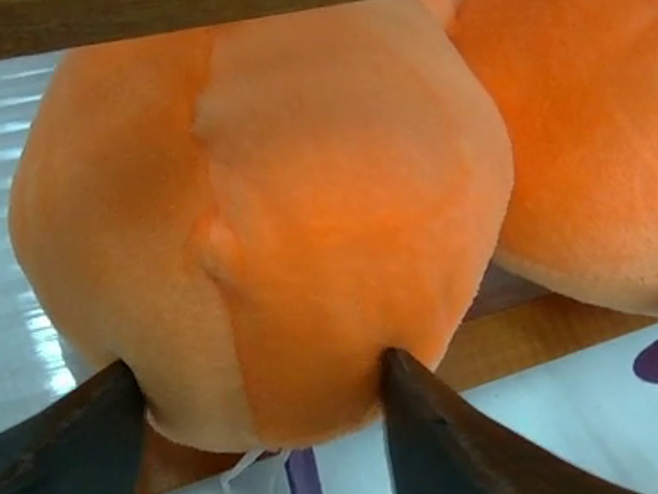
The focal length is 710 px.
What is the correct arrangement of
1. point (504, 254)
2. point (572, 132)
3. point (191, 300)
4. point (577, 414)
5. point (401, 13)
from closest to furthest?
point (191, 300), point (401, 13), point (572, 132), point (504, 254), point (577, 414)

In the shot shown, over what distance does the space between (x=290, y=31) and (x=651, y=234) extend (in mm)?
97

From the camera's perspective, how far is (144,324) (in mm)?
121

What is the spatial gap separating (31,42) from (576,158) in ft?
0.406

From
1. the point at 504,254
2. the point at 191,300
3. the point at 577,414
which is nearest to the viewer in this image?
the point at 191,300

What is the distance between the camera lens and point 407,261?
0.127 meters

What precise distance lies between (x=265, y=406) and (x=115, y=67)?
67mm

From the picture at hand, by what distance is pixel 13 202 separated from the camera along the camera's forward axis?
0.137 metres

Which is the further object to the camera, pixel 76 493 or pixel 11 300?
pixel 11 300

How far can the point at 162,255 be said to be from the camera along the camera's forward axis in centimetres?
11.8

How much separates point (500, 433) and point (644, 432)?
170 mm

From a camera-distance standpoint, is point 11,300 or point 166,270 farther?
point 11,300

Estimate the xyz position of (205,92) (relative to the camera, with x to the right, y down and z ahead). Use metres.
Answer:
(-0.021, -0.026, 0.121)

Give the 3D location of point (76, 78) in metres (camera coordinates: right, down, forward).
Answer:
(-0.046, -0.031, 0.128)

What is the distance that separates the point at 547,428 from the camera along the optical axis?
23.5cm

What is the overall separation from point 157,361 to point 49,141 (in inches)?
1.76

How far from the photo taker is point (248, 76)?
0.405 ft

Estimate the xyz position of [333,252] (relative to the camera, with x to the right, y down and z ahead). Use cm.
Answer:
(0.1, 0.1, 12.1)

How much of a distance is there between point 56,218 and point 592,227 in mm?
119

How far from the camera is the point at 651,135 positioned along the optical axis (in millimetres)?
159

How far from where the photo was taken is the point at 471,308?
21.9 centimetres

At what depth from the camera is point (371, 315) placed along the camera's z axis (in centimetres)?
12.7

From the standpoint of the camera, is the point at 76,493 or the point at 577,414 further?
the point at 577,414
